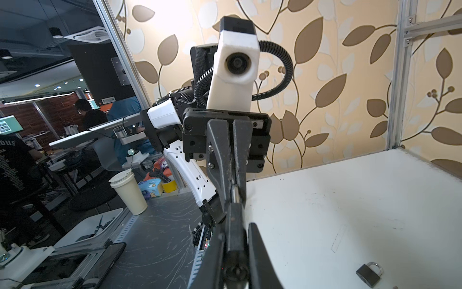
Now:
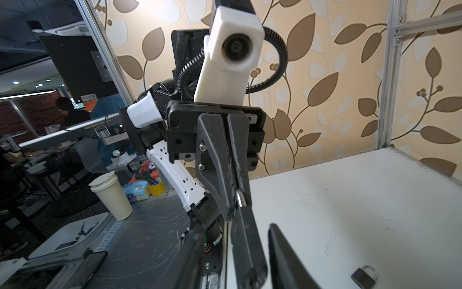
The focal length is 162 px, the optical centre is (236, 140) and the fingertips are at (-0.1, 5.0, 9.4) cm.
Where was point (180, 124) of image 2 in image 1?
[193, 128]
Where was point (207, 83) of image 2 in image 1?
[216, 93]
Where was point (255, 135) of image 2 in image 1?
[261, 139]
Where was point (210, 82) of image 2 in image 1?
[219, 92]
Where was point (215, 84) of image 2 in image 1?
[223, 94]
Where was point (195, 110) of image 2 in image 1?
[206, 116]
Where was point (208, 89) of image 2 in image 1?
[217, 98]
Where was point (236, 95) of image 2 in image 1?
[242, 103]
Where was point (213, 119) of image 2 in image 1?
[219, 124]
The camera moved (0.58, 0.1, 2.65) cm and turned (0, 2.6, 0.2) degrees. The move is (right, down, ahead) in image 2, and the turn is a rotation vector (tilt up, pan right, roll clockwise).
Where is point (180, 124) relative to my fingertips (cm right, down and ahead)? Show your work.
Same point in image 1: (193, 128)
Lens distortion: small
With the camera's turn undone = (193, 128) rotated by (0, -2.6, -0.2) degrees = (185, 128)
Disparity in x = 185 - 180 = 5 px, too small to triangulate
Depth: about 14.5 cm
Right of the camera: about -5.1 cm
Down from the camera: about -1.3 cm
From the fingertips = (right, down, depth) - fingertips = (-5.1, -1.3, 14.5) - (-0.1, 5.0, 9.4) = (-5.0, -6.3, 5.1) cm
Between the fingers? no
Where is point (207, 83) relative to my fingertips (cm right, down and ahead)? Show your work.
Same point in image 1: (216, 93)
Lens distortion: small
With the camera's turn undone = (216, 93) rotated by (0, -2.6, -0.2) degrees = (208, 93)
Disparity in y = 93 - 83 = 10 px
Pixels from centre = 93 - 140 = -47 px
Depth = (focal length * move down - pixels from centre * move ahead) / disparity = (162 * 0.1 - (-47) * 2.65) / 10 = (16.2 - (-124.55)) / 10 = 140.75 / 10 = 14.1 cm
Right of the camera: about -2.6 cm
Down from the camera: about -4.6 cm
From the fingertips = (right, down, depth) - fingertips = (-2.6, -4.6, 14.1) - (-0.1, 5.0, 9.4) = (-2.5, -9.6, 4.7) cm
Between the fingers? no
